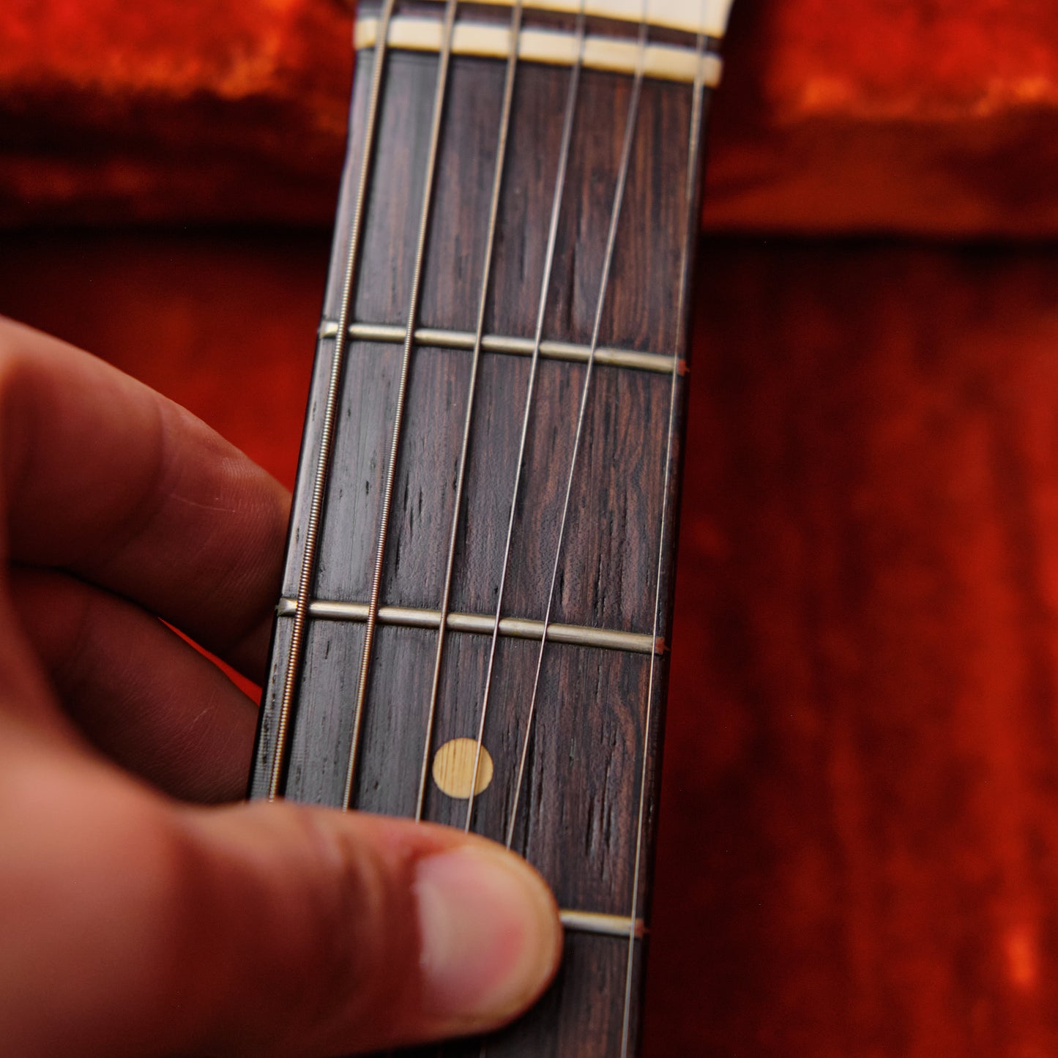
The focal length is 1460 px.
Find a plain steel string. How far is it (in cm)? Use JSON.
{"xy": [665, 482], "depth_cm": 16.9}
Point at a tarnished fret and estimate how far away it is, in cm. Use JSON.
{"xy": [482, 624], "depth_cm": 16.3}
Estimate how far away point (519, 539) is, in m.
0.166
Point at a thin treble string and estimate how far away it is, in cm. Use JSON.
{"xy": [583, 416], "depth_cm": 17.1}
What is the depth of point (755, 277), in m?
0.230
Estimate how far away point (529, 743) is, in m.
0.161
